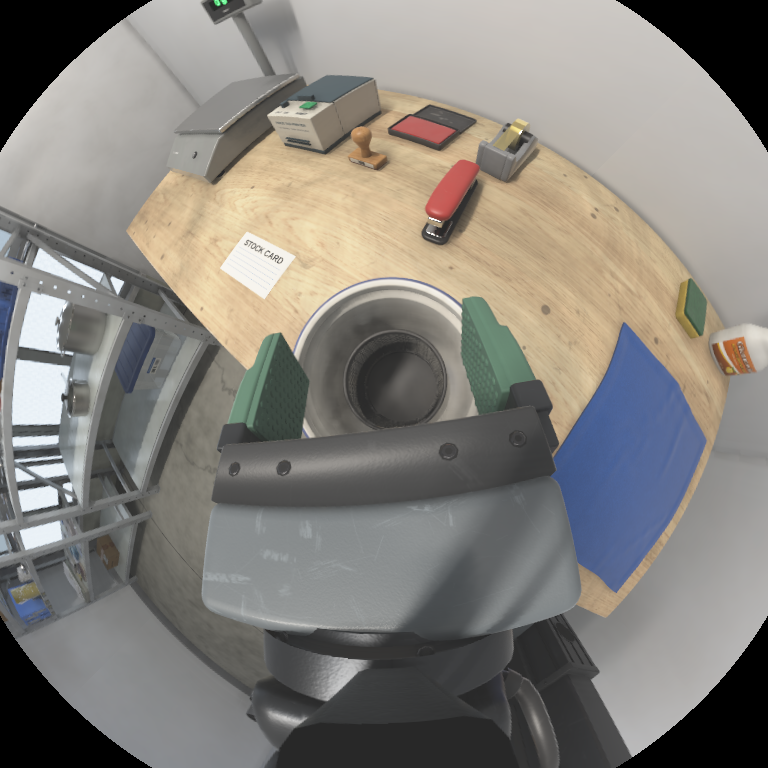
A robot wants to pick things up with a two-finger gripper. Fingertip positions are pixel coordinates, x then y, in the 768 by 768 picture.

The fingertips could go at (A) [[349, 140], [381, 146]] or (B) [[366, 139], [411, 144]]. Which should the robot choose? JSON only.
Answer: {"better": "A", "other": "slips"}

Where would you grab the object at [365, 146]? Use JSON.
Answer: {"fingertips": [[346, 143], [380, 145]]}

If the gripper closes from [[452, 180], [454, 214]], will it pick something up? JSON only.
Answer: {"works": false, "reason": "too_narrow"}

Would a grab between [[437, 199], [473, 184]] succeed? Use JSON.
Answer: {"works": false, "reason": "too_narrow"}

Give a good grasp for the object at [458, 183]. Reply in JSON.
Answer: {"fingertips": [[430, 187], [476, 206]]}

